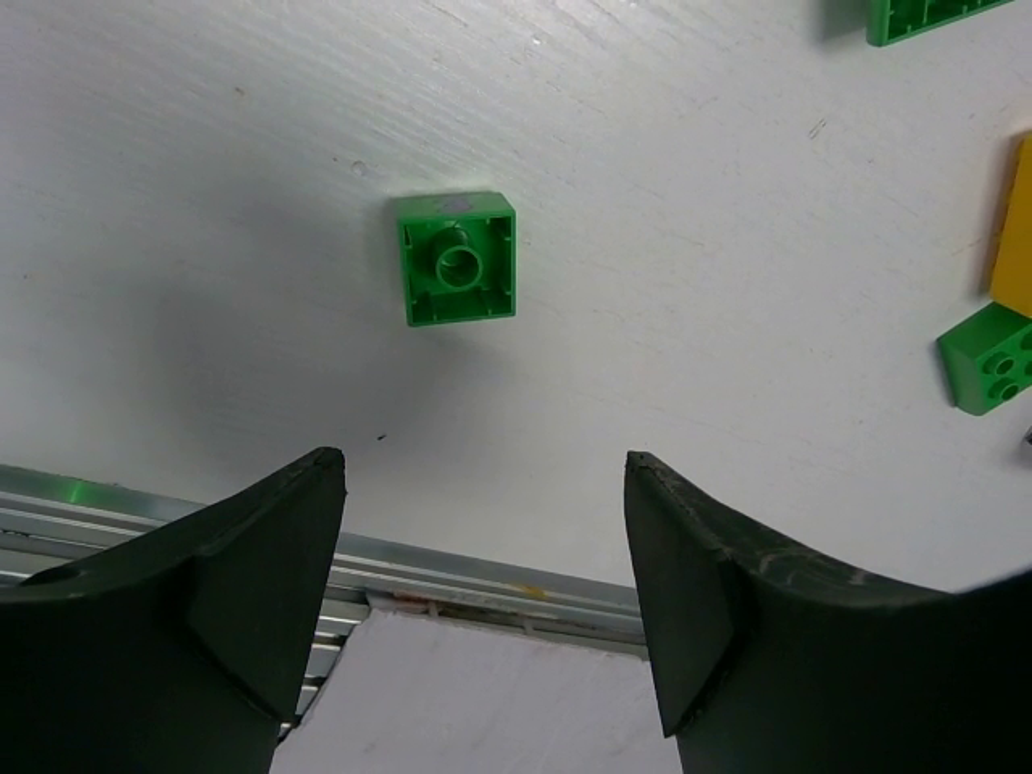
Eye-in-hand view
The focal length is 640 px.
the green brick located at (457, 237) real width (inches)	1.2
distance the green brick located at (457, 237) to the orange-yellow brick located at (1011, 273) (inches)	8.4
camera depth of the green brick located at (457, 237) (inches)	6.8
